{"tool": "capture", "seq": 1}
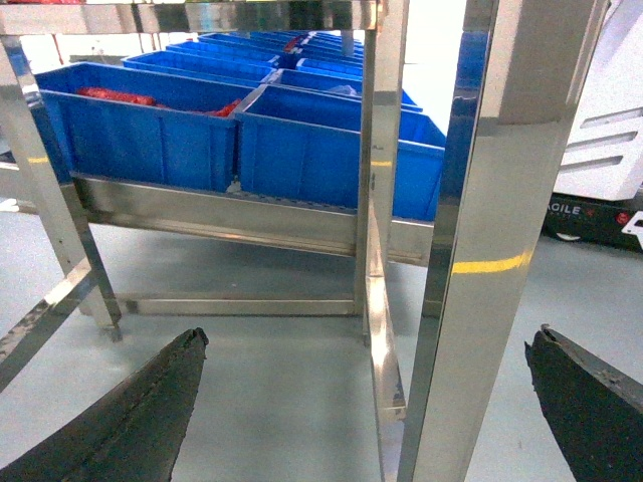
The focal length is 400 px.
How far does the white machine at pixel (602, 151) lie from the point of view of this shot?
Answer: about 46.6 in
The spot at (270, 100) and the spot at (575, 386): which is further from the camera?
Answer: the spot at (270, 100)
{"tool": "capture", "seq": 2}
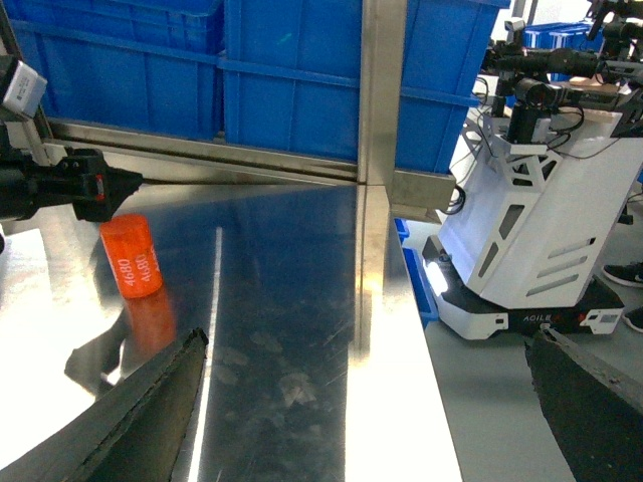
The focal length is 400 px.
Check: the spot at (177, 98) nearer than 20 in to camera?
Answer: no
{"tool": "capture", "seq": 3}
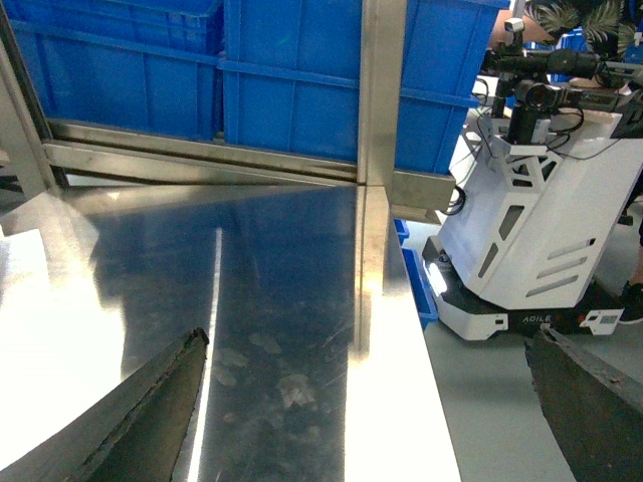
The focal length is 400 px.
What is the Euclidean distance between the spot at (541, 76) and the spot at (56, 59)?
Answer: about 42.7 in
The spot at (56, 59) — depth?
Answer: about 30.2 in
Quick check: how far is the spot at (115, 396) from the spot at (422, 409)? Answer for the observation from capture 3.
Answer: about 11.6 in
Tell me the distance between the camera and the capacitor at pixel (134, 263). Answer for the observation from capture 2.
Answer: about 16.8 in
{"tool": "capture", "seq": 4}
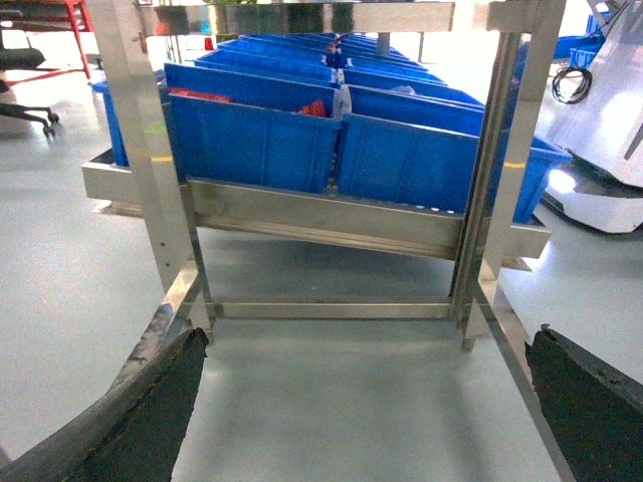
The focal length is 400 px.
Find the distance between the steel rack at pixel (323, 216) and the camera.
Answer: about 33.5 in
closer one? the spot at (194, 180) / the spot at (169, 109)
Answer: the spot at (169, 109)
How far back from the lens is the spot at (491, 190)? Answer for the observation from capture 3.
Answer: about 54.6 in
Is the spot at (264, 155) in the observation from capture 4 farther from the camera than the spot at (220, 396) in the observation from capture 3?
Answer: yes
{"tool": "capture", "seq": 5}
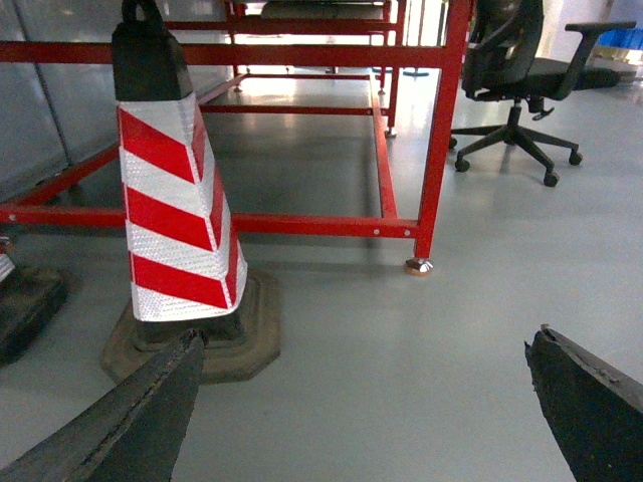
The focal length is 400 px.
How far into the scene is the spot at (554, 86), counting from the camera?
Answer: about 61.6 in
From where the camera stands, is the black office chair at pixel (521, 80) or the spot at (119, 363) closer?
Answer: the spot at (119, 363)
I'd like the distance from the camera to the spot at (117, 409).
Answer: about 2.9 in
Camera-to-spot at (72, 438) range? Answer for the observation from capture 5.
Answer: about 2.6 in
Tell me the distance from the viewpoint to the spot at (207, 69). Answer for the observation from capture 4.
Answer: about 41.4 in
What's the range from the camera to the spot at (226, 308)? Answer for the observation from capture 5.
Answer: about 32.1 in
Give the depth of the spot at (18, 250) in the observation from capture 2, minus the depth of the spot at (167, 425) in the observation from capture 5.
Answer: 17.9 in
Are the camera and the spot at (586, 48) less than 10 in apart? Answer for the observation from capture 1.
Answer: yes
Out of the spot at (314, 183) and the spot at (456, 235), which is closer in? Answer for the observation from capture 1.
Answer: the spot at (456, 235)
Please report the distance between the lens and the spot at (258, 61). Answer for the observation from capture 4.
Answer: about 57.0 in
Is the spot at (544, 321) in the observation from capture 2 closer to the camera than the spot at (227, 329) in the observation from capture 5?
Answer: no
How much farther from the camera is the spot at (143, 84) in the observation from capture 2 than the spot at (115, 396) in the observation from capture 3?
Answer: 28.0 in
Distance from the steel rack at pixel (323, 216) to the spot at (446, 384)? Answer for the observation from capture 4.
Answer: about 16.8 in
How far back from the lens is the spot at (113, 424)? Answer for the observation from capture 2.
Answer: about 2.7 in
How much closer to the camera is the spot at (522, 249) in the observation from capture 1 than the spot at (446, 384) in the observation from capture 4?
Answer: 25.0 in
